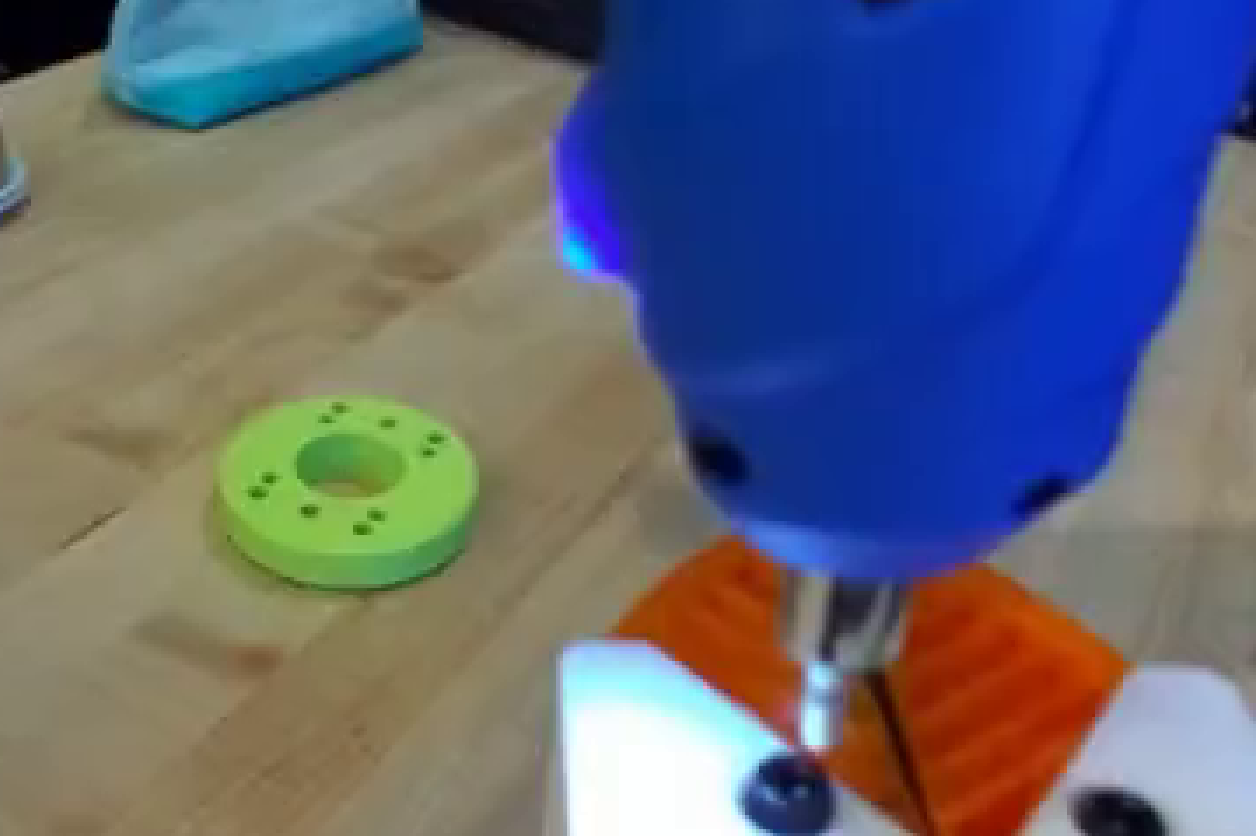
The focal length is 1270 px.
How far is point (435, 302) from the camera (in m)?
0.569
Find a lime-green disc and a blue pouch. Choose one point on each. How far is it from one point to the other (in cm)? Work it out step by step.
Lime-green disc: at (348, 473), depth ≈ 45.4 cm
Blue pouch: at (271, 5), depth ≈ 70.7 cm
Difference in the image plane ≈ 27.4 cm
Depth difference = 70.7 - 45.4 = 25.3 cm
Distance = sqrt(difference in the image plane^2 + depth difference^2) = sqrt(27.4^2 + 25.3^2) = 37.3 cm
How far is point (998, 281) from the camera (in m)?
0.083
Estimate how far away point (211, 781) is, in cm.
34.9
